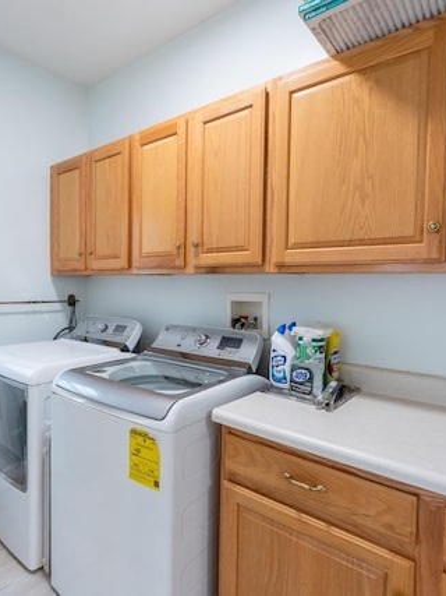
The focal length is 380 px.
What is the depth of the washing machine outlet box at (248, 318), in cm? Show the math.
Opposite edges: (265, 293), (265, 338)
Actual size ≈ 22.1 cm
Size in pixels = 338 - 293 = 45 px
Distance from the camera = focal length * actual size / size in pixels = 380 * 22.1 / 45 = 186.6 cm
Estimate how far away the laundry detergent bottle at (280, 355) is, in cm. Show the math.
Opposite edges: (284, 323), (280, 388)
Actual size ≈ 24.8 cm
Size in pixels = sqrt((284 - 280)^2 + (388 - 323)^2) = 65 px
Distance from the camera = focal length * actual size / size in pixels = 380 * 24.8 / 65 = 145.0 cm
